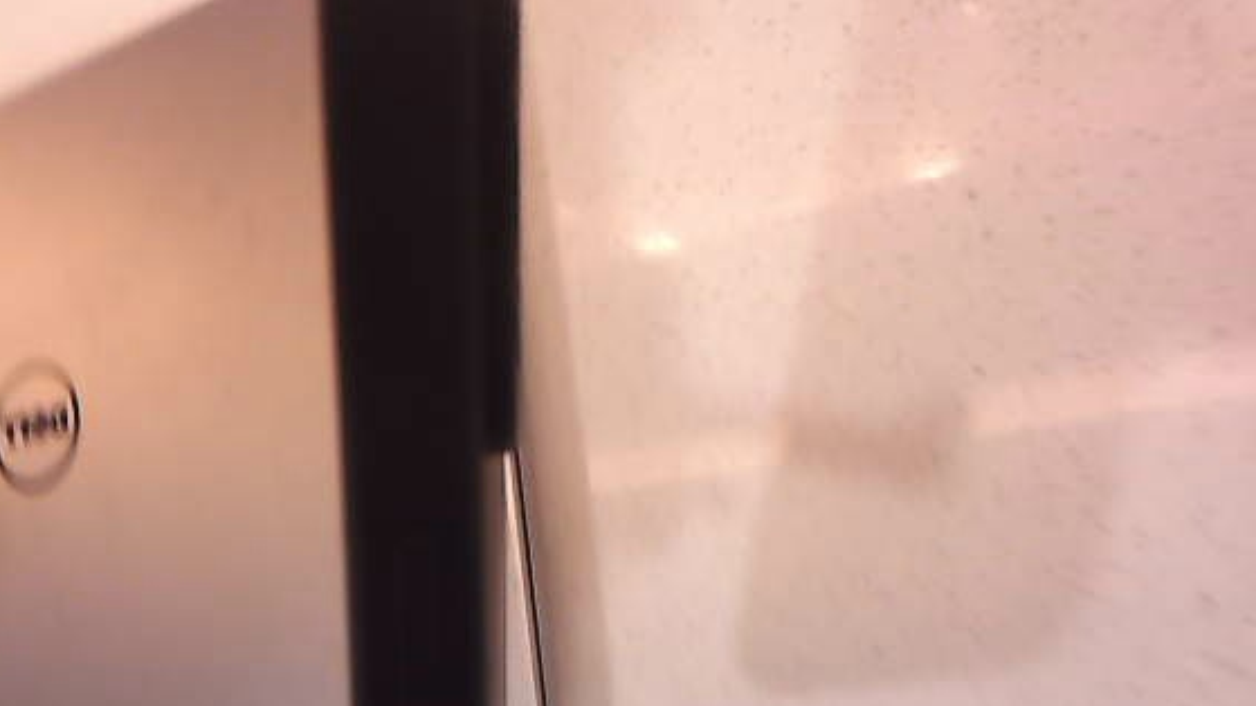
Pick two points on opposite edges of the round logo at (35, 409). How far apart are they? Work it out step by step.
Real size ≈ 4.0 cm
Endpoints: (35, 360), (35, 491)
Size in the image = 491 − 360 = 131 px
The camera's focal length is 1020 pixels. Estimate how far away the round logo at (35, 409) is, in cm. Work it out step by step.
Distance from the camera = focal length × real size ÷ size in the image = 1020 × 4.0 ÷ 131 = 31.1 cm
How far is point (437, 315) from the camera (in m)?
0.067
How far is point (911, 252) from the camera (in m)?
0.217
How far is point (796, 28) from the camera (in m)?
0.231
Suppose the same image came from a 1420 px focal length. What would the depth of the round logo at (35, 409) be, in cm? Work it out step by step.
Distance from the camera = focal length × real size ÷ size in the image = 1420 × 4.0 ÷ 131 = 43.4 cm
